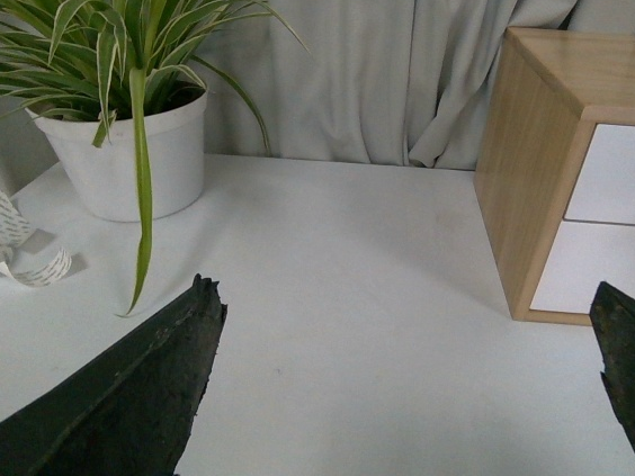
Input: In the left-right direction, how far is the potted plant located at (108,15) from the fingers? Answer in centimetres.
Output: 19.0 centimetres to the left
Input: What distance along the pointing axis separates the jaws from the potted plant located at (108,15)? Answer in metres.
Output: 0.273 metres
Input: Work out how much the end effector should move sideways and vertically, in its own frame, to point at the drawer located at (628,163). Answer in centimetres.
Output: 18.2 centimetres to the right / 5.9 centimetres down
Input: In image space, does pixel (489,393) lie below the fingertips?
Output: yes
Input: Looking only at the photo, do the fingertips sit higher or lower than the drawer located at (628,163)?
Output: lower
